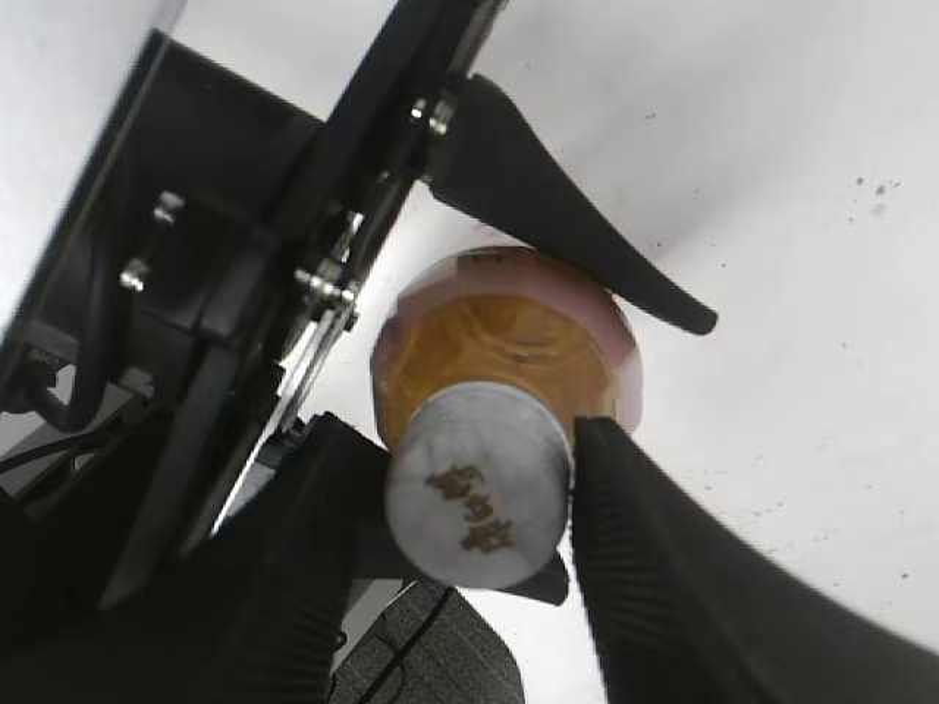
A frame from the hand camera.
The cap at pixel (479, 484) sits 1.1 centimetres from the gripper's fingertips.
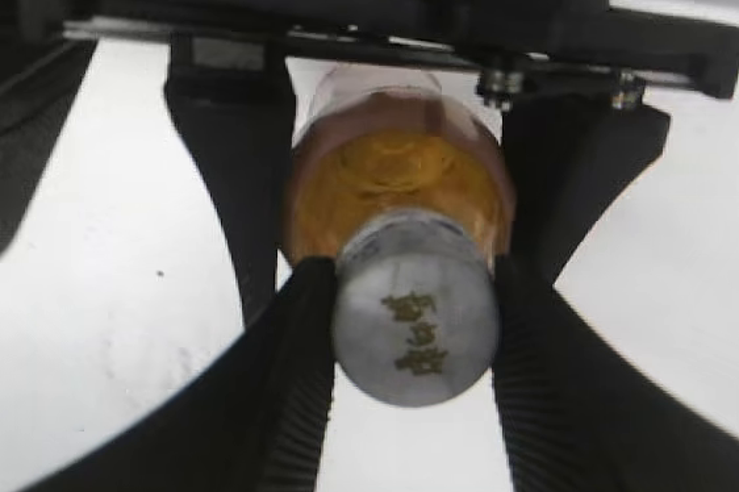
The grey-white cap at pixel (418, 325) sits 1.4 centimetres from the gripper's fingertips.
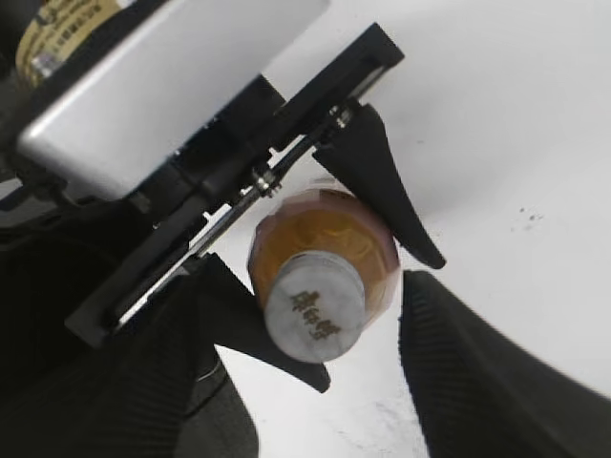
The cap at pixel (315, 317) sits 1.9 centimetres from the gripper's fingertips.
